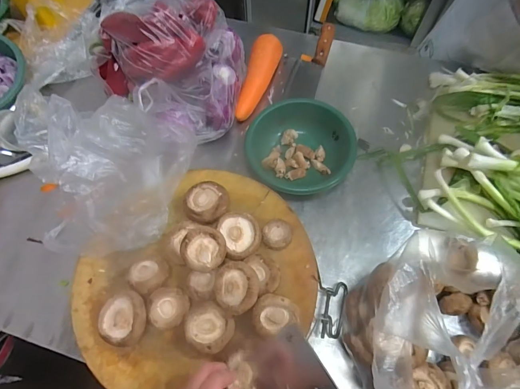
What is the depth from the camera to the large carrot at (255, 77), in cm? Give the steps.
Opposite edges: (271, 34), (242, 121)
Actual size across the line of sight ≈ 19.9 cm
Size in the image = √((271 - 242)² + (121 - 34)²) = 92 px
Focal length ≈ 320 px
Distance = focal length · actual size / size in the image = 320 · 19.9 / 92 = 69.2 cm
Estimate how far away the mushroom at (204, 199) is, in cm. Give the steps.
Opposite edges: (184, 202), (229, 202)
Actual size across the line of sight ≈ 7.4 cm
Size in the image = 229 - 184 = 45 px
Distance = focal length · actual size / size in the image = 320 · 7.4 / 45 = 52.6 cm
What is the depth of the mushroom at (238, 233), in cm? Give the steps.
Opposite edges: (238, 213), (238, 260)
Actual size across the line of sight ≈ 7.4 cm
Size in the image = 260 - 213 = 47 px
Distance = focal length · actual size / size in the image = 320 · 7.4 / 47 = 50.4 cm
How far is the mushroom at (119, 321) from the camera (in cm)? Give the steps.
Opposite edges: (121, 291), (121, 346)
Actual size across the line of sight ≈ 7.7 cm
Size in the image = 346 - 291 = 55 px
Distance = focal length · actual size / size in the image = 320 · 7.7 / 55 = 44.8 cm
